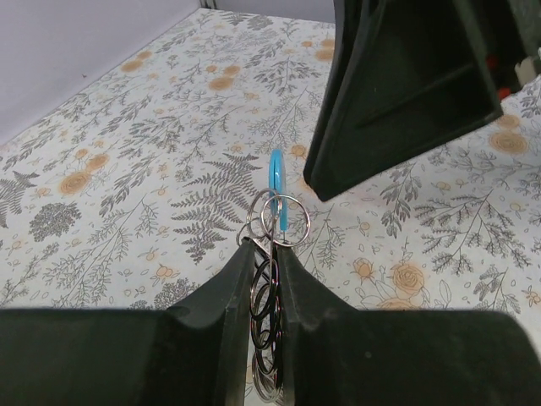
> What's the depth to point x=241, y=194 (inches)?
Close to 14.7 inches.
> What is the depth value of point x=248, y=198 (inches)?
About 14.5 inches from the camera.
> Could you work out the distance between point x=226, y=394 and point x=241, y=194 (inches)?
It's about 12.2 inches.
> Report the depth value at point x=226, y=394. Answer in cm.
The camera is 6.9 centimetres from point x=226, y=394.
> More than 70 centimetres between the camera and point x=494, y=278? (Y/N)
N
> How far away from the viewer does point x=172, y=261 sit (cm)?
32.9 centimetres.
